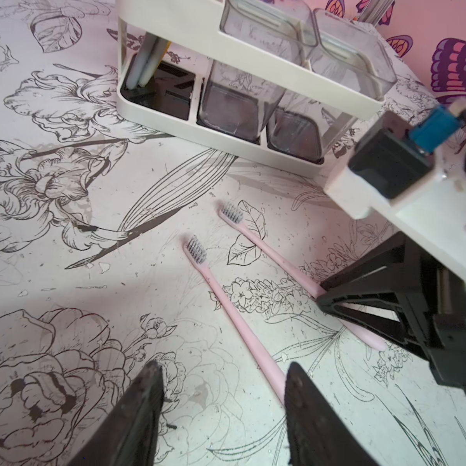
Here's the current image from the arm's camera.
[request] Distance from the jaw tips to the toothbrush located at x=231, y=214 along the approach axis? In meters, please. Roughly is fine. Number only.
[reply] 0.16
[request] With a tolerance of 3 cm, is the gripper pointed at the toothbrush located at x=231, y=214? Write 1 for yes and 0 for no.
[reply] 1
